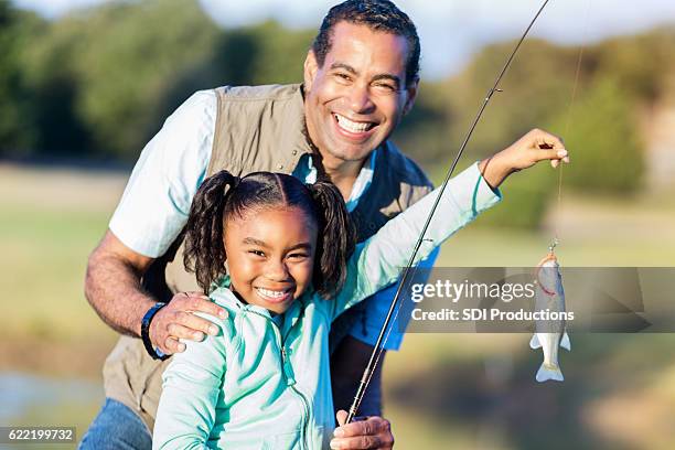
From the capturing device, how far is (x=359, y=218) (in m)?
5.11

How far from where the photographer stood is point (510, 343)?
17049 millimetres

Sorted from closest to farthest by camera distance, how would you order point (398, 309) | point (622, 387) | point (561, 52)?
point (398, 309)
point (622, 387)
point (561, 52)

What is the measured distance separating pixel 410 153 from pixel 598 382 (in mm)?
14786

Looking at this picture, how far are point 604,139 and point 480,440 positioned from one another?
14901 millimetres

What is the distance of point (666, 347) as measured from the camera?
57.3 feet

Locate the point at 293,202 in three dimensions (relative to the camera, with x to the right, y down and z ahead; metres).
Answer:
(-0.09, -0.05, 4.27)

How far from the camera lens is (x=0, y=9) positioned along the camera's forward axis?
2936cm

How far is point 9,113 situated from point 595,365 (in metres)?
15.1

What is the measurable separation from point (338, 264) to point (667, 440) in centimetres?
1089

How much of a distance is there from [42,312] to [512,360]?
13.2 feet

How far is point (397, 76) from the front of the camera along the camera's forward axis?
484 centimetres

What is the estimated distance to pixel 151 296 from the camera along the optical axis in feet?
15.6

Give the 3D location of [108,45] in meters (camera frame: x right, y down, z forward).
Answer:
(-3.46, -2.71, 32.12)

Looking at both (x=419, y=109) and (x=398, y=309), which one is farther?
(x=419, y=109)

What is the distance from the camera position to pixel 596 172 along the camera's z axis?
97.2 ft

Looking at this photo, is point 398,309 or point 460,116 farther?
point 460,116

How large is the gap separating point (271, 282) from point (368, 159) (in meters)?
1.08

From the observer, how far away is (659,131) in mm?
32994

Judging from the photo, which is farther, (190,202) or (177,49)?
(177,49)

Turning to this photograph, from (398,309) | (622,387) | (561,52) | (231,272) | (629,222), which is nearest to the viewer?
(231,272)

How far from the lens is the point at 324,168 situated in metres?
5.07

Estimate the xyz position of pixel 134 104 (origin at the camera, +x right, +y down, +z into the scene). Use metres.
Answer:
(-3.00, -1.78, 31.28)
